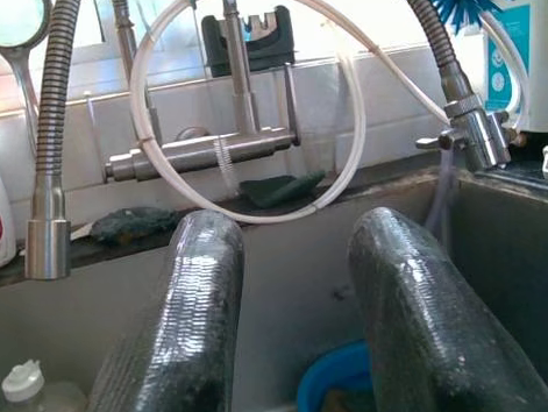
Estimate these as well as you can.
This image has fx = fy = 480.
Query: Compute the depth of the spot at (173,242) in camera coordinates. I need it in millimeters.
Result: 86 mm.
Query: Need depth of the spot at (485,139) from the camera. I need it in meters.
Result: 0.316 m.
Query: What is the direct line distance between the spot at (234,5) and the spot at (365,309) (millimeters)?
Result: 378 mm.
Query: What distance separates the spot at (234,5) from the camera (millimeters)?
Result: 408 mm.
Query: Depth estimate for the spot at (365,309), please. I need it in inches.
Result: 3.7 in.
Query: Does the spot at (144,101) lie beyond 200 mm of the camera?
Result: Yes.
